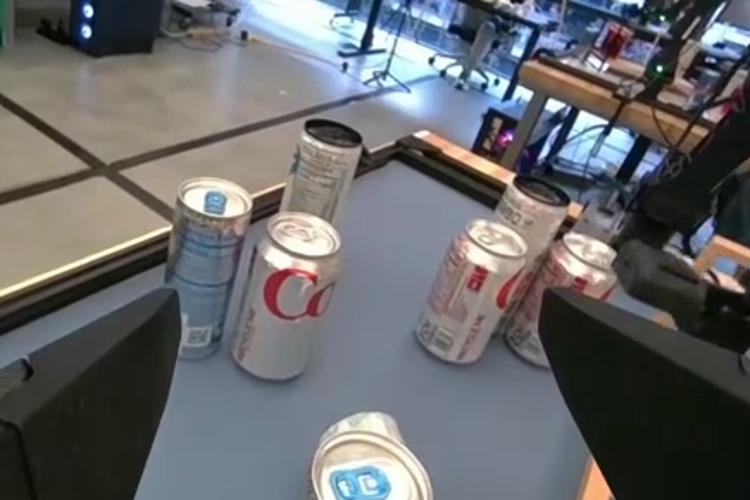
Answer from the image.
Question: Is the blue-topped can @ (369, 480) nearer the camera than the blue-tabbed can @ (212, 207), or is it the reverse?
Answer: blue-topped can

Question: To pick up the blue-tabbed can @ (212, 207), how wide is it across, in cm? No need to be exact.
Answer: 5

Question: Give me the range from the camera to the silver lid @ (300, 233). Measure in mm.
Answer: 403

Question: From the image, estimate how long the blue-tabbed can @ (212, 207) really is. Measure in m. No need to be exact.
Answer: 0.14

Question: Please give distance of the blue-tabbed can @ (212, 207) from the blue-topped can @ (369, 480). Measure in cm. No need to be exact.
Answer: 22

